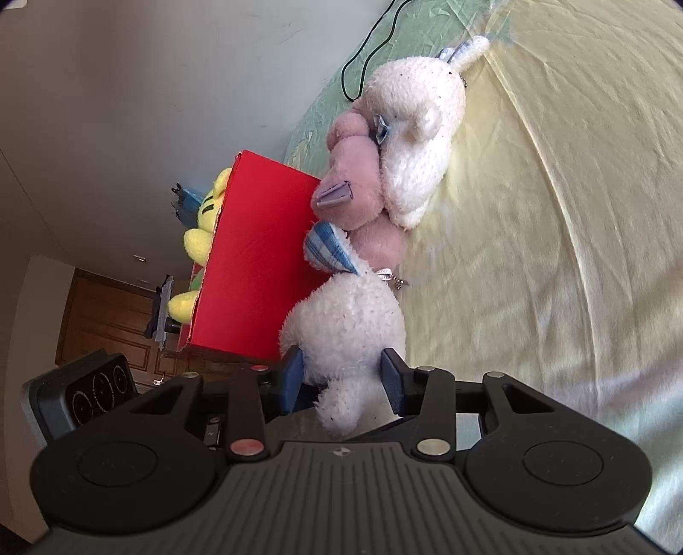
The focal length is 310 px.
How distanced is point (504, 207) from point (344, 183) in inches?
3.60

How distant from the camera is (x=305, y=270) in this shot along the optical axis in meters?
0.286

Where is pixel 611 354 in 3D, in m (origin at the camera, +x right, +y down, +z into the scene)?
(0.105, 0.031, 0.089)

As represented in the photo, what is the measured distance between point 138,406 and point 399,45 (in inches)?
17.87

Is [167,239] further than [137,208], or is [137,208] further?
[167,239]

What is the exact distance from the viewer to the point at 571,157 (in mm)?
123

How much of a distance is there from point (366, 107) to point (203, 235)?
0.170 m

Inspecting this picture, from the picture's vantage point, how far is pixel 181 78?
576 mm

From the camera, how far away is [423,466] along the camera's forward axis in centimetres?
5.0

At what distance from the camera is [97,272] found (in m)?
2.075

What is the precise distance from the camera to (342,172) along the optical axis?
0.178 metres

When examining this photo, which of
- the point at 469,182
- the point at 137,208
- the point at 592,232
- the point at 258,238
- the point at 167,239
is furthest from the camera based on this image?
the point at 167,239

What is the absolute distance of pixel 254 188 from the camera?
10.95 inches

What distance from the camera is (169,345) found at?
124.2cm

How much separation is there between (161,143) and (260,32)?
49.9cm

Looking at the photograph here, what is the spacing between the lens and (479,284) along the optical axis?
0.163 m

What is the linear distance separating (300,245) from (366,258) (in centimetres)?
9.3

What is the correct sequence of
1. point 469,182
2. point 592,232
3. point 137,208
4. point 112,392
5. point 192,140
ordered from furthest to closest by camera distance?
1. point 137,208
2. point 192,140
3. point 469,182
4. point 112,392
5. point 592,232

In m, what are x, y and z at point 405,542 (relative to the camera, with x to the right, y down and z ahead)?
(0.009, 0.038, 0.033)

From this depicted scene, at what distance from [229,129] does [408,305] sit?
2.504 ft

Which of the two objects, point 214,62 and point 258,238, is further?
point 214,62

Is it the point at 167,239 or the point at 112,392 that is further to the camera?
the point at 167,239

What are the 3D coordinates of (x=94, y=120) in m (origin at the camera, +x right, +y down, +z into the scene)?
(-0.751, -0.472, 0.654)
